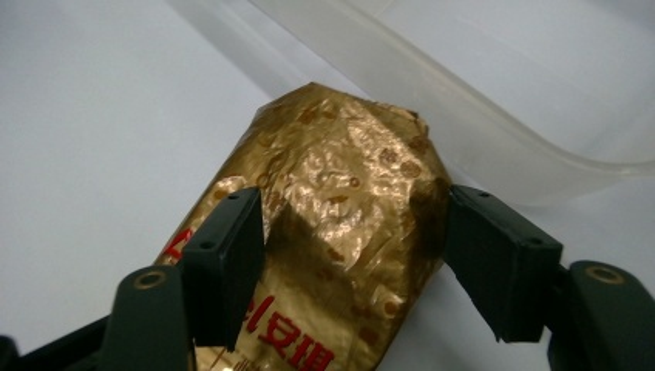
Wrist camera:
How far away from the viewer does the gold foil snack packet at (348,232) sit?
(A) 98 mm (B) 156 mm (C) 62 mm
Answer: A
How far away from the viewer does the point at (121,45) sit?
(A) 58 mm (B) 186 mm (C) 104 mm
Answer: B
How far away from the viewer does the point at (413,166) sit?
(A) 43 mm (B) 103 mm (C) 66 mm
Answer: B
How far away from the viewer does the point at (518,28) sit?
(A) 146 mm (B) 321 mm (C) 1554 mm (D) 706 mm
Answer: A
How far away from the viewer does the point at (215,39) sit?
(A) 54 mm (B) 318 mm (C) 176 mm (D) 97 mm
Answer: C
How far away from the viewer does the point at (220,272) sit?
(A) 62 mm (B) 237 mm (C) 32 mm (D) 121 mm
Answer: A
